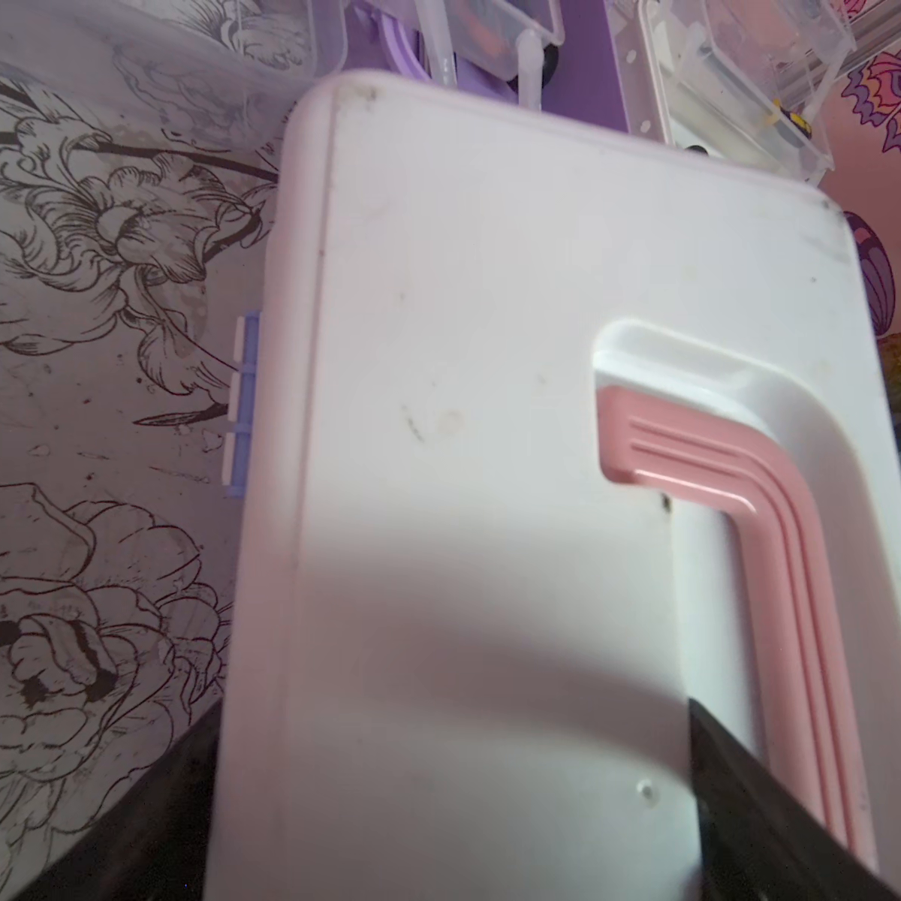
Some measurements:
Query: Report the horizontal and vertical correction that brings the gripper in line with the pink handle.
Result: 42 mm right / 44 mm up.
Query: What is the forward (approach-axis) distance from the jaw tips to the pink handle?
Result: ~20 mm.
